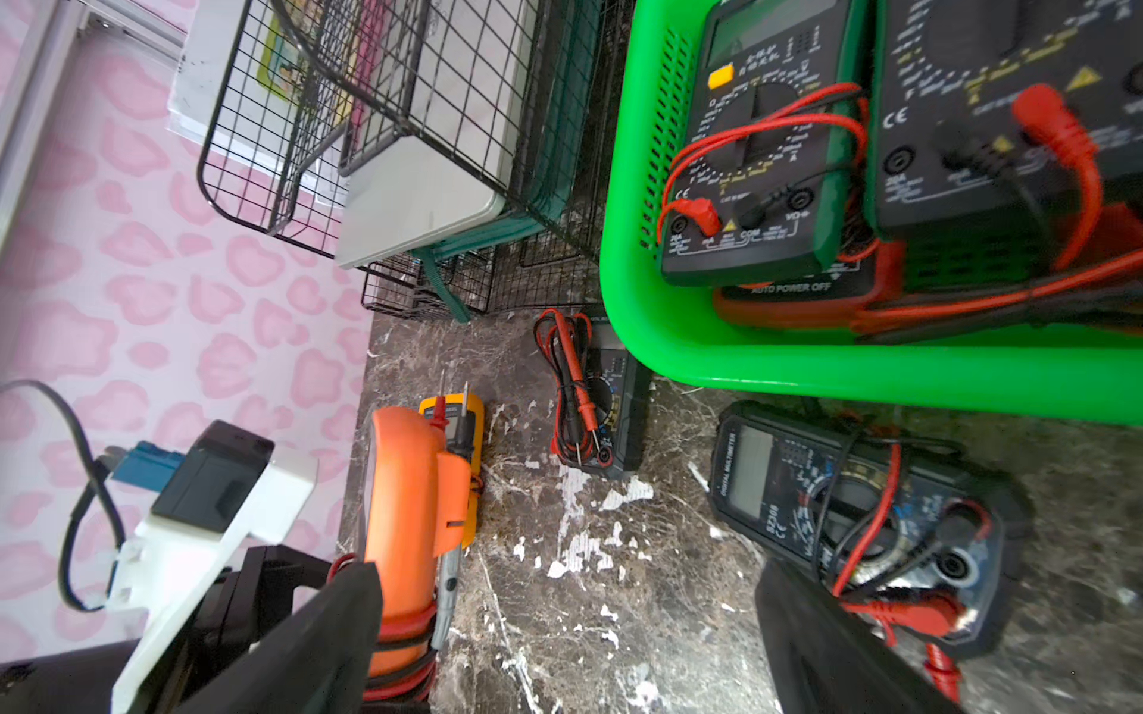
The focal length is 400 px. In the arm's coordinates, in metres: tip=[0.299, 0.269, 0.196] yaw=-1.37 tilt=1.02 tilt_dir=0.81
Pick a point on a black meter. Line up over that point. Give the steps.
Black meter: pixel (775, 457)
Where the gripper would land: (774, 541)
Gap right in the picture: about 0.008 m
Gap up in the picture: about 0.037 m
Picture right, in the arm's axes = (cos(yaw), sin(yaw)) = (cos(-1.37), sin(-1.37)) = (0.199, -0.980)
Picture up, in the arm's axes = (-sin(yaw), cos(yaw)) = (0.980, 0.199)
Move = gap right * picture right + gap up * picture up = 0.008 * (0.199, -0.980) + 0.037 * (0.980, 0.199) = (0.038, 0.000) m
Target = tip + move = (0.299, 0.269) + (0.038, 0.000) = (0.337, 0.269) m
Distance to move = sqrt(0.038^2 + 0.000^2) = 0.038 m
Lined up to begin with (within 0.02 m)? 0.038 >= 0.02, so no
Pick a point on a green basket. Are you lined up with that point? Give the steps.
Green basket: pixel (958, 373)
Where the gripper would land: (774, 541)
Gap right in the picture: about 0.078 m
Gap up in the picture: about 0.052 m
Picture right, in the arm's axes = (cos(yaw), sin(yaw)) = (cos(-1.37), sin(-1.37)) = (0.199, -0.980)
Picture up, in the arm's axes = (-sin(yaw), cos(yaw)) = (0.980, 0.199)
Move = gap right * picture right + gap up * picture up = 0.078 * (0.199, -0.980) + 0.052 * (0.980, 0.199) = (0.066, -0.066) m
Target = tip + move = (0.299, 0.269) + (0.066, -0.066) = (0.365, 0.203) m
Distance to move = sqrt(0.066^2 + (-0.066)^2) = 0.093 m
Lined up (within 0.02 m)? 0.093 >= 0.02, so no
